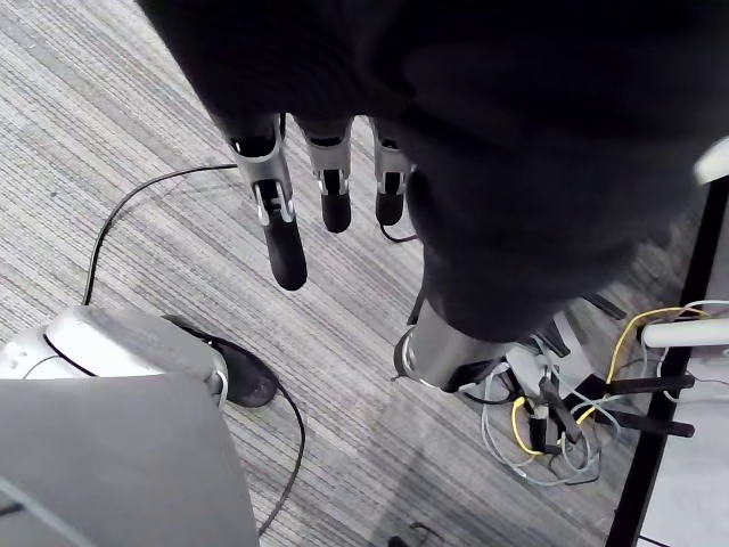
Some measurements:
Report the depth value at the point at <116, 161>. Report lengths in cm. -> About 50 cm.
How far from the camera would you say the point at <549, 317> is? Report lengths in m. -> Roughly 0.09 m from the viewpoint.
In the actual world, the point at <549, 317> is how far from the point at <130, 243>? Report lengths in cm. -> About 58 cm apart.
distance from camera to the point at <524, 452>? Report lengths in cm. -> Roughly 65 cm.
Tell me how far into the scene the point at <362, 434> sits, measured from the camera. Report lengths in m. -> Estimated at 0.55 m.
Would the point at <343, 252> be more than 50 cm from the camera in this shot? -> yes
